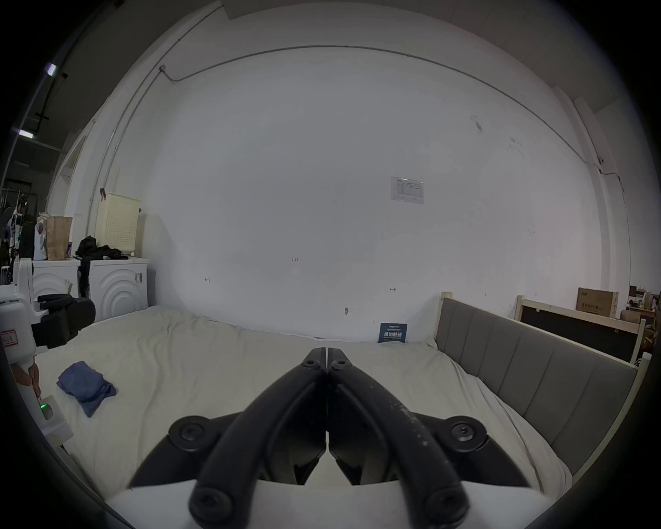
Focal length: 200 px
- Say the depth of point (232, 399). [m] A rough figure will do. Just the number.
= 0.47
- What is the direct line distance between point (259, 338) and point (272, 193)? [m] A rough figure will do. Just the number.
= 0.90
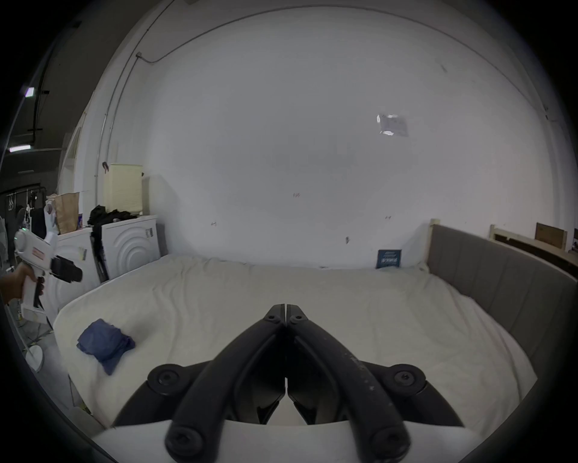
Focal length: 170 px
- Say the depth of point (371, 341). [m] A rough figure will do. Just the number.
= 0.42
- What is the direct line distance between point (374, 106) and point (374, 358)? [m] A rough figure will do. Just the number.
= 1.36
